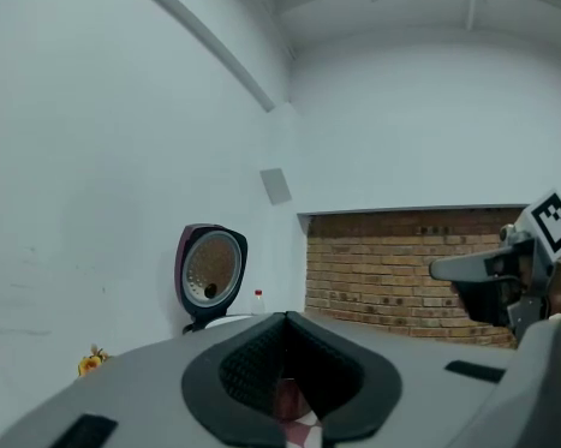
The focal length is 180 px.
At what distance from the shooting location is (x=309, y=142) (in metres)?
1.146

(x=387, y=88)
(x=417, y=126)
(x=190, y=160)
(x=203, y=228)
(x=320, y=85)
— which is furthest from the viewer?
(x=320, y=85)

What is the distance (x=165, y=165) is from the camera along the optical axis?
54.9 centimetres

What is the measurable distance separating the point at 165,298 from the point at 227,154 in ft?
2.186

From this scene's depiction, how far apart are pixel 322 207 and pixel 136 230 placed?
2.954 feet

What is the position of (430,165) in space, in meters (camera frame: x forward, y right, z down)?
(0.779, 0.801, -0.321)

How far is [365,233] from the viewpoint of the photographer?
1041mm

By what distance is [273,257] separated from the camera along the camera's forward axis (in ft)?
3.474

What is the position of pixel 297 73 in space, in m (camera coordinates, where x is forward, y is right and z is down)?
(1.326, 0.143, -1.323)

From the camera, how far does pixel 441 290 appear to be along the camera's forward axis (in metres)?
0.768

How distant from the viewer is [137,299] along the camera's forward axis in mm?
443

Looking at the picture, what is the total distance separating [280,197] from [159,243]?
73.2cm

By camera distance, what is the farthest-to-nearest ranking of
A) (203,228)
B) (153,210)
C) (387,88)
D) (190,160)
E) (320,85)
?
1. (320,85)
2. (387,88)
3. (190,160)
4. (153,210)
5. (203,228)

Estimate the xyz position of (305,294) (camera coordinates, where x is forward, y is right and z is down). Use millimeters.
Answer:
(1144, 167, 472)

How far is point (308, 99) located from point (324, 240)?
1.073m

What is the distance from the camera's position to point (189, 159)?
2.087 ft

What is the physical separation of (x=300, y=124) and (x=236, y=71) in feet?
1.852

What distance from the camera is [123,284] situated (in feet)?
1.351

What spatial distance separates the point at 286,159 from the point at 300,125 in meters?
0.385

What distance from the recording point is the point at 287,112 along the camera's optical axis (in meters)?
1.080

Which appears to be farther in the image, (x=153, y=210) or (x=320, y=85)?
(x=320, y=85)

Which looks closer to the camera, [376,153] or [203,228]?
[203,228]

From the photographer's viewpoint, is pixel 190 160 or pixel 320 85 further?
pixel 320 85
